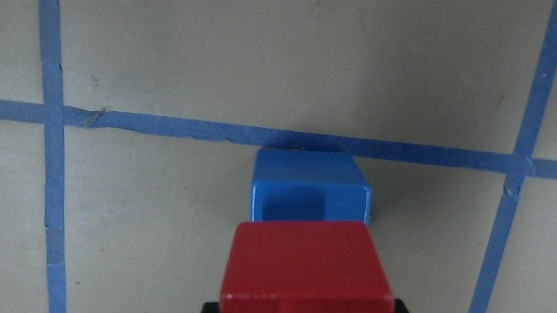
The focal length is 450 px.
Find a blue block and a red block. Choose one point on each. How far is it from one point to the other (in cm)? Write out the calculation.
Blue block: pixel (310, 187), depth ≈ 18.4 cm
Red block: pixel (306, 304), depth ≈ 12.6 cm
Gap across the image ≈ 3.0 cm
Depth gap = 18.4 - 12.6 = 5.8 cm
Distance = √(gap across the image² + depth gap²) = √(3.0² + 5.8²) = 6.5 cm
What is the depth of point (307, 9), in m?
0.21
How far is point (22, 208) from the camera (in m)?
0.24
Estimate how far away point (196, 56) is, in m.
0.22
